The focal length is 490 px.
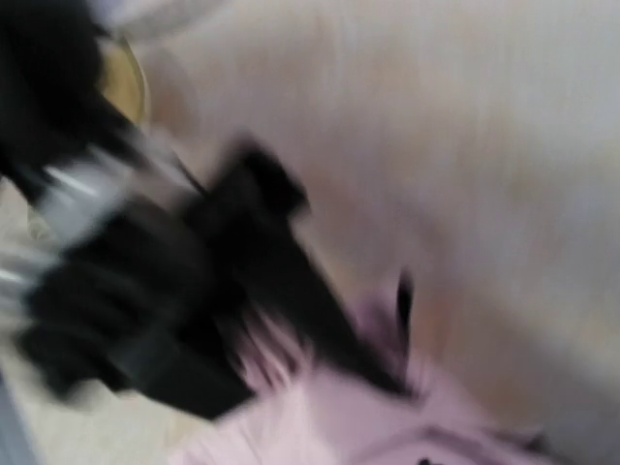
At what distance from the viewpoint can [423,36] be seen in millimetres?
303

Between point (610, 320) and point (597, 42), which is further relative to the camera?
point (597, 42)

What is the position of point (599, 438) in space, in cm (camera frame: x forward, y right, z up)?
(16.3, 11.2, -7.8)

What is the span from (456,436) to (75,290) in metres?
0.119

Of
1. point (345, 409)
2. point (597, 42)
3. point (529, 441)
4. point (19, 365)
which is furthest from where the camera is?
point (19, 365)

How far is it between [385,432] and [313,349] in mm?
34

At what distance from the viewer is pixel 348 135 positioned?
300 mm

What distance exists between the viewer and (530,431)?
17.9 cm

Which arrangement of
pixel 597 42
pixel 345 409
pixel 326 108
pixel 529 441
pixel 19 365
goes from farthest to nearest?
1. pixel 19 365
2. pixel 326 108
3. pixel 597 42
4. pixel 529 441
5. pixel 345 409

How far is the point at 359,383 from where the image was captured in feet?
0.476

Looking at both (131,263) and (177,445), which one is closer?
(131,263)

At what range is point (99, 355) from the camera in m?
0.151

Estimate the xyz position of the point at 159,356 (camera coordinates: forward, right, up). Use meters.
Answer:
(0.142, -0.044, -0.037)

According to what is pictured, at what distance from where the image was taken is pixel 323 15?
0.370m

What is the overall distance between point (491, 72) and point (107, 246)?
0.227m

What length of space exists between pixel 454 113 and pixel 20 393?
416mm

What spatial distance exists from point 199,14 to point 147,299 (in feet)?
1.411

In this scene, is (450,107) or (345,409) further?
(450,107)

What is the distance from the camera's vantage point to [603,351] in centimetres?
17.6

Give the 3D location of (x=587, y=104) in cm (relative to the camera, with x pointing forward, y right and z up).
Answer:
(22.4, 14.2, 6.5)

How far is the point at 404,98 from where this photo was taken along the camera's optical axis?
0.288 m

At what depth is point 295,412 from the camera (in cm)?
14.0
